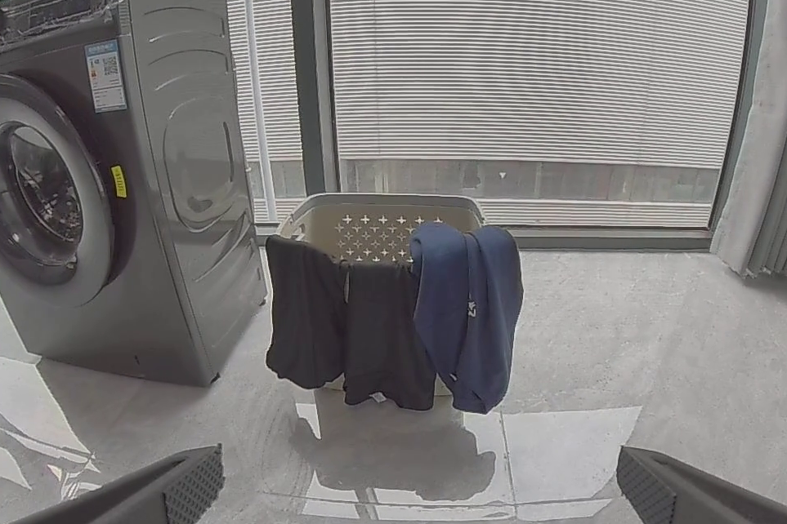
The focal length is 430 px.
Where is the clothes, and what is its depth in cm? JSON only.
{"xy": [392, 322], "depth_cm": 70.6}
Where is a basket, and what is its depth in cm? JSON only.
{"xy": [377, 224], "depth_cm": 93.8}
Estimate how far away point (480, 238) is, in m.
0.67
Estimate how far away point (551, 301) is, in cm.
115.2
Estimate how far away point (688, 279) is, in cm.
122.5
